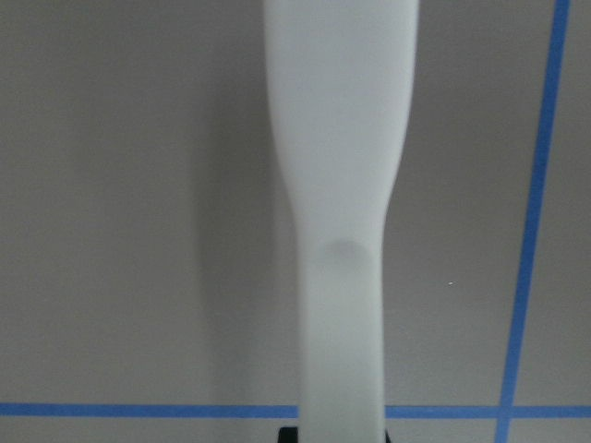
deeper of the spot at pixel x=540, y=423 and the spot at pixel x=329, y=17 = The spot at pixel x=540, y=423
deeper of the spot at pixel x=569, y=265 and the spot at pixel x=327, y=427 = The spot at pixel x=569, y=265
deeper of the spot at pixel x=378, y=224 and the spot at pixel x=47, y=69 = The spot at pixel x=47, y=69
